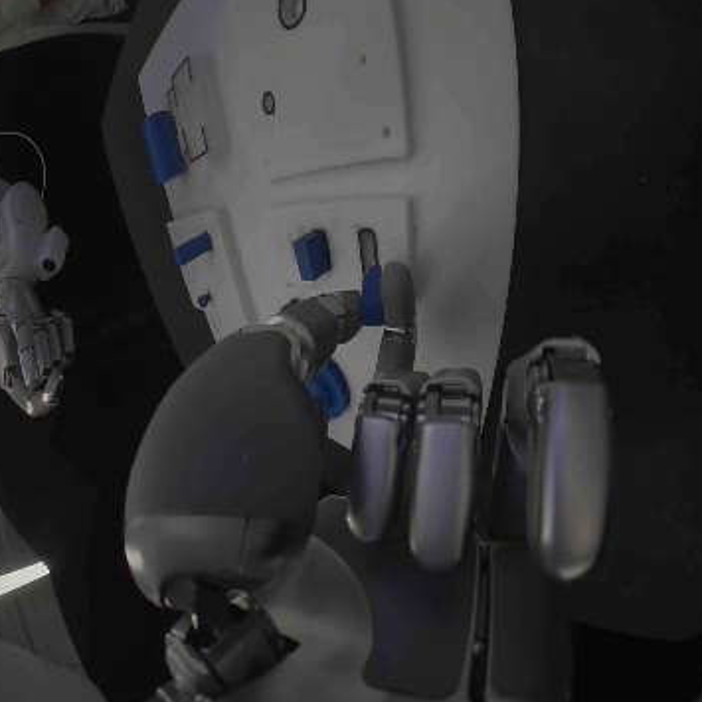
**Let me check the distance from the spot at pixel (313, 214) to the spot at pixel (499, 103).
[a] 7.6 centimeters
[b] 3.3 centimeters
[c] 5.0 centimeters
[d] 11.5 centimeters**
d

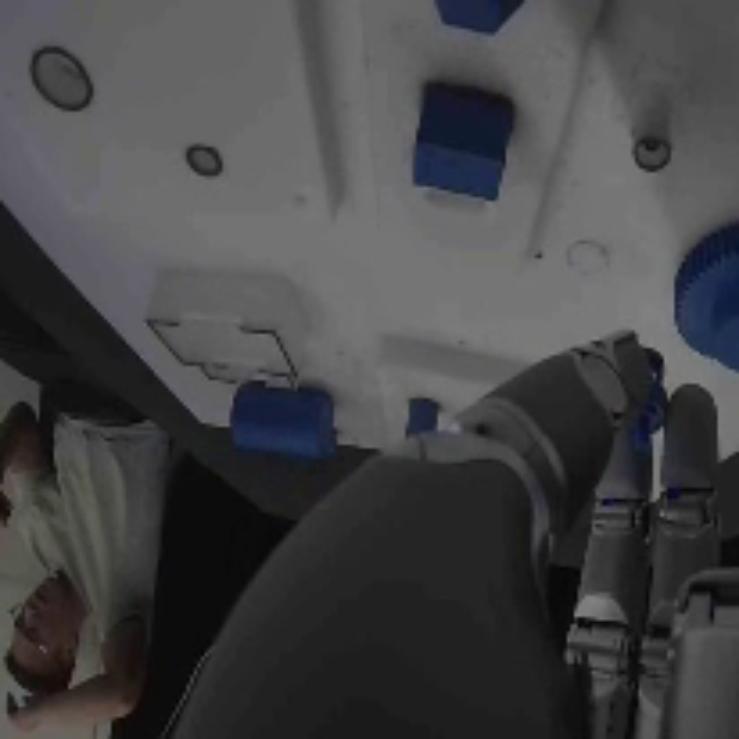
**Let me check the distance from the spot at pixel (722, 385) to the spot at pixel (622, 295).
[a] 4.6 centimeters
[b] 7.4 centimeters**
b

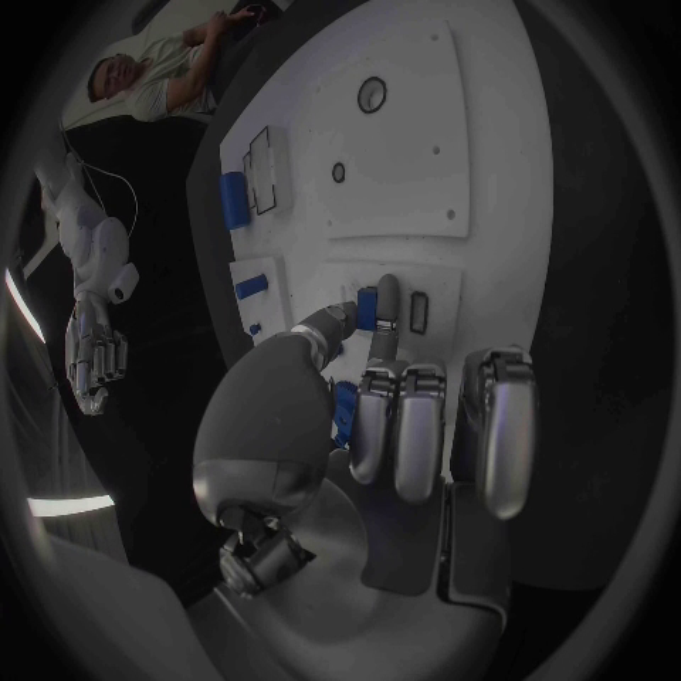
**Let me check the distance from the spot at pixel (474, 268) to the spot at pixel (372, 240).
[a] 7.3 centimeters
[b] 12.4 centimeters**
a

